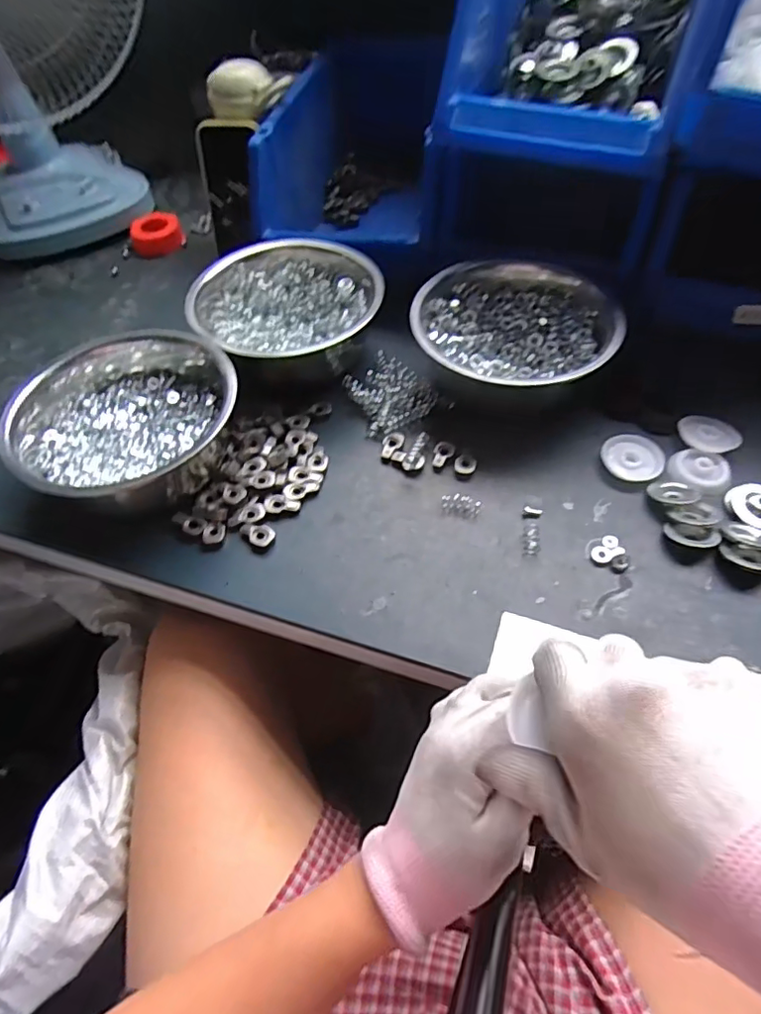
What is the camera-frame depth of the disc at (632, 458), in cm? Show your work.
Opposite edges: (599, 458), (665, 459)
True span across the view ~ 5.7 cm
Span in the image = sqrt((665 - 599)**2 + (459 - 458)**2) = 66 px
Focal length ~ 560 px
Distance = focal length * true span / span in the image = 560 * 5.7 / 66 = 48.4 cm
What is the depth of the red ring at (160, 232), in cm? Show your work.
Opposite edges: (128, 234), (184, 235)
True span across the view ~ 6.9 cm
Span in the image = sqrt((184 - 128)**2 + (235 - 234)**2) = 56 px
Distance = focal length * true span / span in the image = 560 * 6.9 / 56 = 69.0 cm
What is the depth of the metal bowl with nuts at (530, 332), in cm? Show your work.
Opposite edges: (409, 324), (627, 326)
True span across the view ~ 20.1 cm
Span in the image = sqrt((627 - 409)**2 + (326 - 324)**2) = 218 px
Distance = focal length * true span / span in the image = 560 * 20.1 / 218 = 51.6 cm
